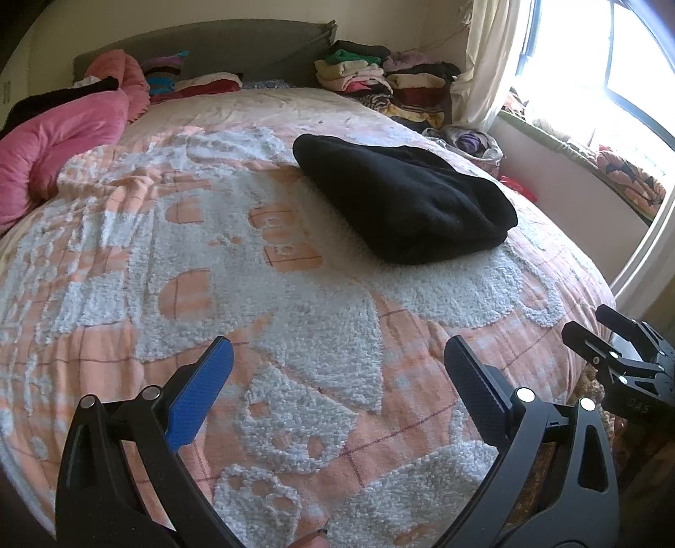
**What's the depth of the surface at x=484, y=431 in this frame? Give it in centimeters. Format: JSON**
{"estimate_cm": 6.2}

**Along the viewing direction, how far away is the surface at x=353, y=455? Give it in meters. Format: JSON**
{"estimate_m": 0.111}

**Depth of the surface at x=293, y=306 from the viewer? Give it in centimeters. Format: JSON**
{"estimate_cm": 17.3}

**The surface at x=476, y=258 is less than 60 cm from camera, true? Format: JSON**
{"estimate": true}

